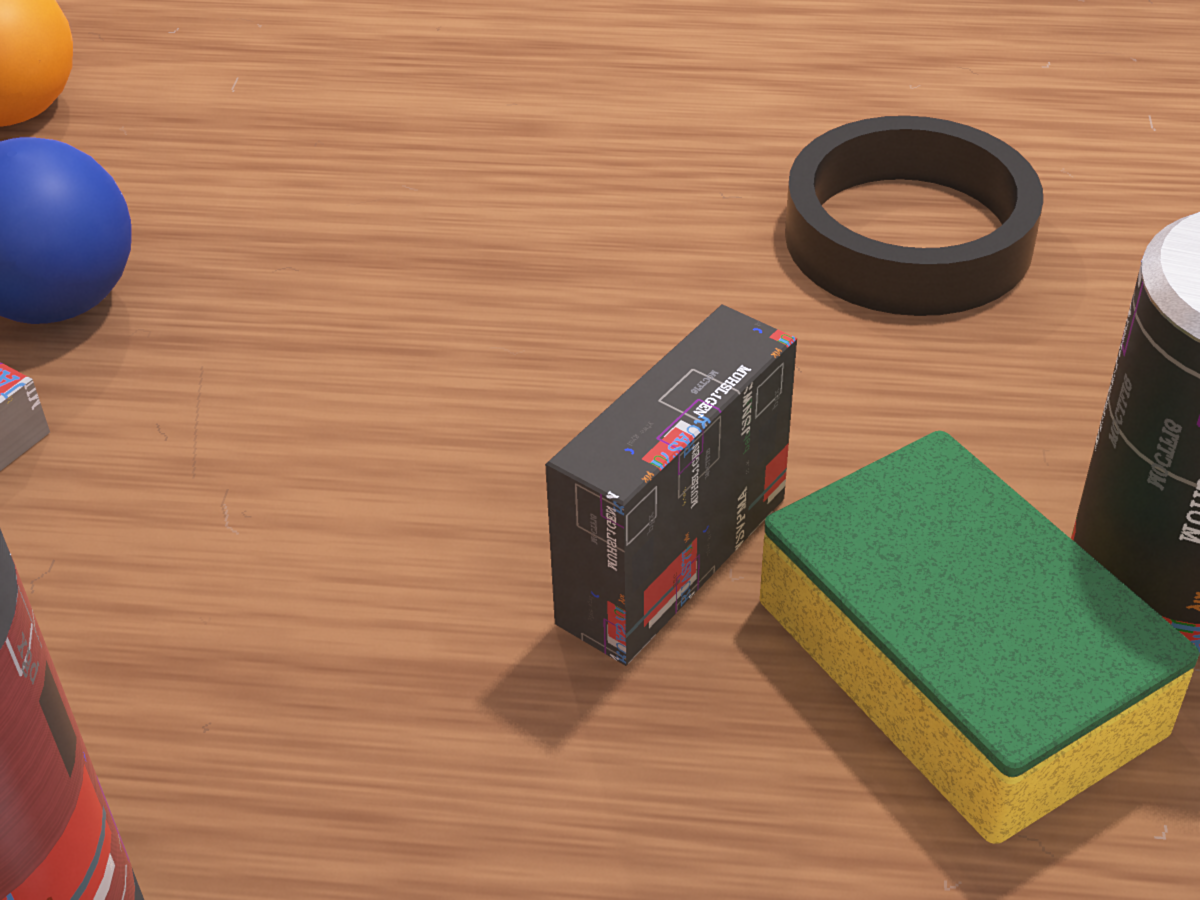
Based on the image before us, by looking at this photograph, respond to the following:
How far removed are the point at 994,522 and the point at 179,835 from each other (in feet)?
0.814

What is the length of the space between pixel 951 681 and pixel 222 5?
509mm

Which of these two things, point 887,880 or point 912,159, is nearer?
point 887,880

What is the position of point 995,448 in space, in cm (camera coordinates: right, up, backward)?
(13.3, 0.1, -57.4)

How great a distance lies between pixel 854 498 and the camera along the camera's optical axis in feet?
1.660

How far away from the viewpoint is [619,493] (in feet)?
1.521

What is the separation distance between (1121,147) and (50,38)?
0.441 meters

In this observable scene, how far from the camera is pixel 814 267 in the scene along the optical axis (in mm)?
635

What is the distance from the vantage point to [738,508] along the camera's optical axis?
52.9cm

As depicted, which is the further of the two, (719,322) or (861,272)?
(861,272)

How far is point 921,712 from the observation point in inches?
18.31

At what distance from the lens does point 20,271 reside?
23.15 inches

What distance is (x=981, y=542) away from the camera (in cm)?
49.2

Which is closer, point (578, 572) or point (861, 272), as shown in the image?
point (578, 572)

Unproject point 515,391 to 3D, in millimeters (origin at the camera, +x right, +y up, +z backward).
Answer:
(-30, 21, -599)

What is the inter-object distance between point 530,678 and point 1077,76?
39.6 centimetres

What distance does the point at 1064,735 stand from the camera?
444 millimetres

